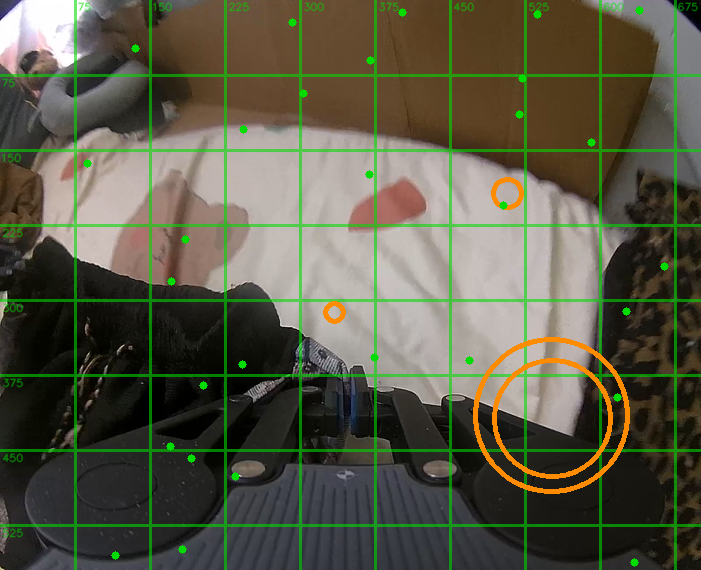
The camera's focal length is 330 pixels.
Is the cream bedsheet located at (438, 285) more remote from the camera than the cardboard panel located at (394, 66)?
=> no
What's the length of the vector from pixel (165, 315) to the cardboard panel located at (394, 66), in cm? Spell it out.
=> thirty-two centimetres
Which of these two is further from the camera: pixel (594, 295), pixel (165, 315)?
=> pixel (594, 295)
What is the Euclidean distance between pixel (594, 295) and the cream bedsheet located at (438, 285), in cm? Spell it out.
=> thirteen centimetres
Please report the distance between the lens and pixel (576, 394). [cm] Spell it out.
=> seventeen centimetres
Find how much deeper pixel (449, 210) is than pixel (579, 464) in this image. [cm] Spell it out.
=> twenty-two centimetres
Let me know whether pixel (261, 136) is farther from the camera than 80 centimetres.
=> no
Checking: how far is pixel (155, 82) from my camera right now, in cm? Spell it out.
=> fifty centimetres
